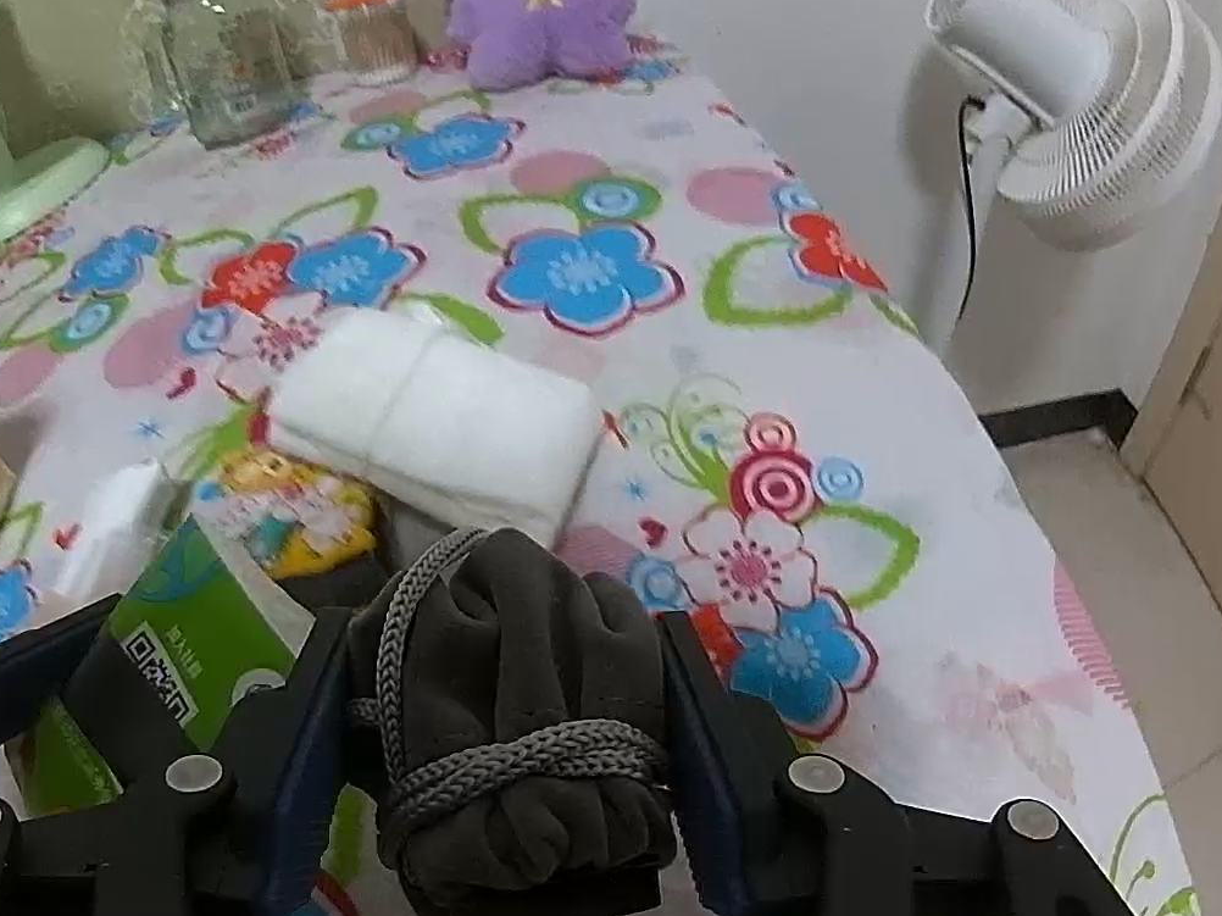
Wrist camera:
### Suppose I mirror this picture across its horizontal axis. Would the white floor fan at (1094, 125) then appear on the left or right?
Right.

### Poking the white floor fan at (1094, 125) so it moves toward the image's vertical centre line: right or left side?
Right.

